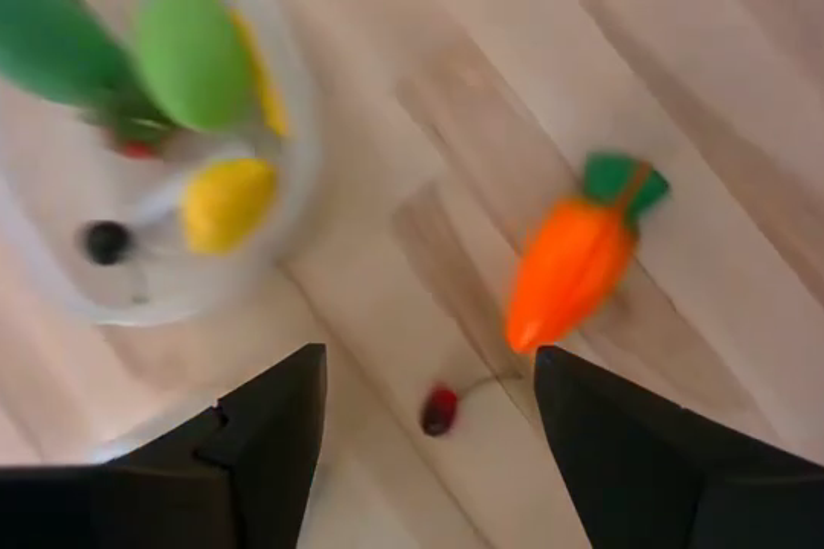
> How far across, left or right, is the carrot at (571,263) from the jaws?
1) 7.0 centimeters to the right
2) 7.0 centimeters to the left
1)
